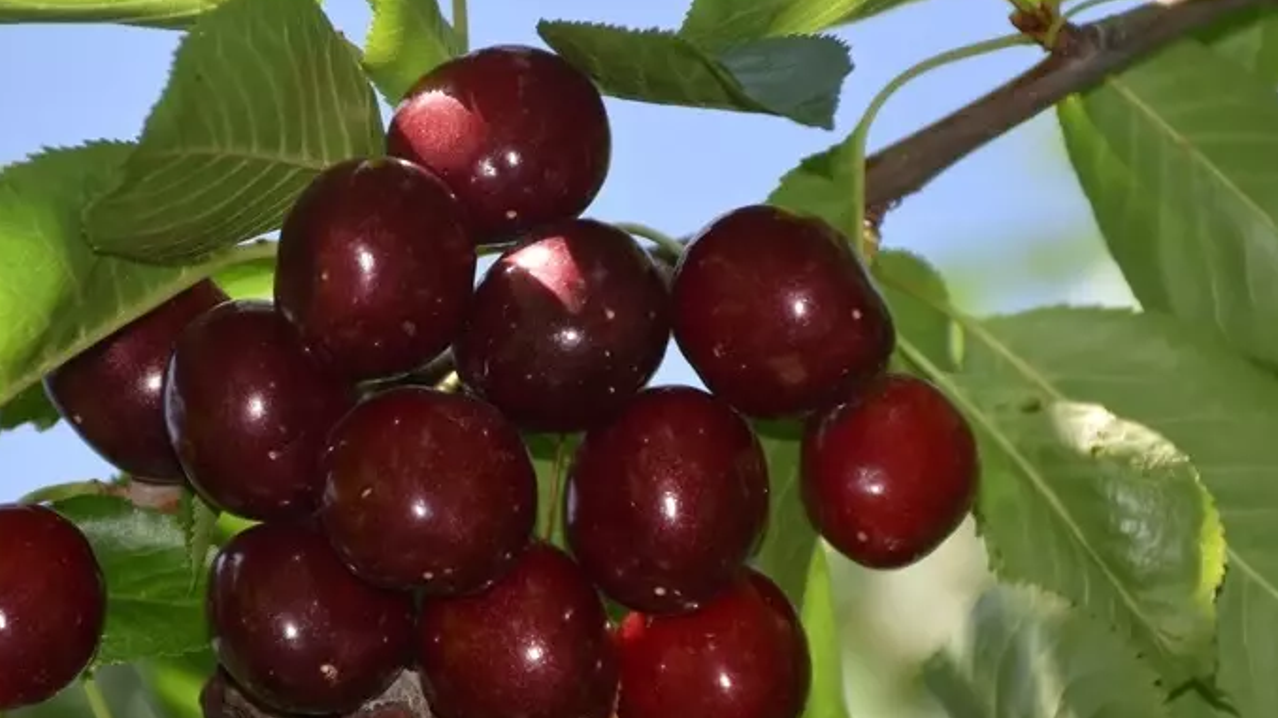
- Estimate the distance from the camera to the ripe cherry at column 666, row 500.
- 32.4 centimetres.
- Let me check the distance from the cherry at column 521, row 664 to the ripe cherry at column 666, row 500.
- 2.1 centimetres.
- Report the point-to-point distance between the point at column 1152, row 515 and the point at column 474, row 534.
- 8.4 centimetres.
